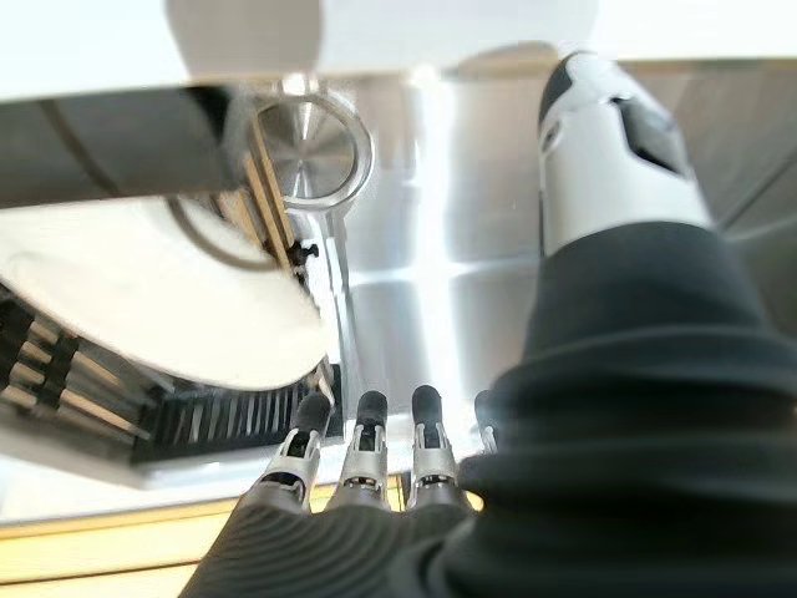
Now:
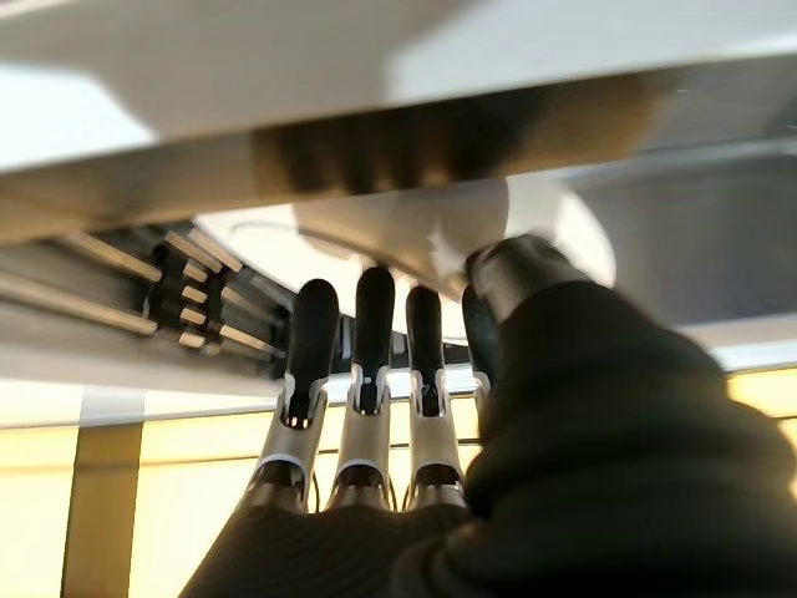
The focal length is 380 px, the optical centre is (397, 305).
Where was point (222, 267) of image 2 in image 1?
[77, 332]
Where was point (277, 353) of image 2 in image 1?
[142, 435]
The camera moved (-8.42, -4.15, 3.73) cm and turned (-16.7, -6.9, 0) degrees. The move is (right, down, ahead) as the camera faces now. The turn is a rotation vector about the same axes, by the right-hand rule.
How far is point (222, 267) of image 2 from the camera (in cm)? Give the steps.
In image 1: (77, 332)
Lens distortion: small
Corrected for the turn = (77, 332) rotated by (16.7, 6.9, 0) degrees = (143, 222)
Disparity in x = 143 - 222 = -79 px
Pixels from centre = 143 - 397 = -254 px
Depth = (focal length * move right - pixels from centre * move ahead) / disparity = (380 * (-8.42) - (-254) * 3.73) / (-79) = (-3199.6 - (-947.42)) / (-79) = -2252.18 / (-79) = 28.5 cm
